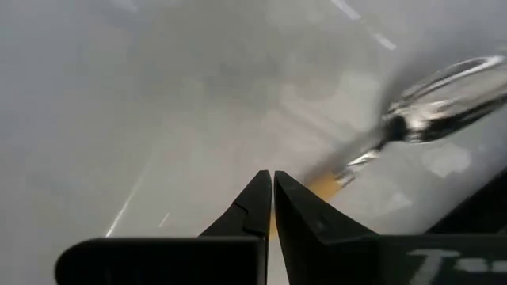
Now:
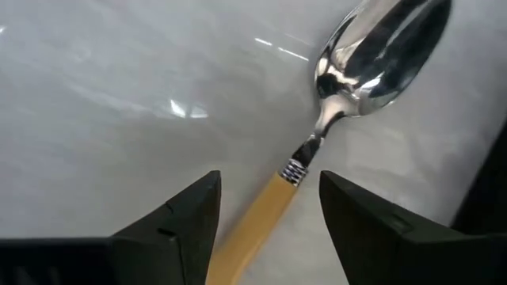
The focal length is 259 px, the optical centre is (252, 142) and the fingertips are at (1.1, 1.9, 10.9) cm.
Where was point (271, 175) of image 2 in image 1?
[327, 170]
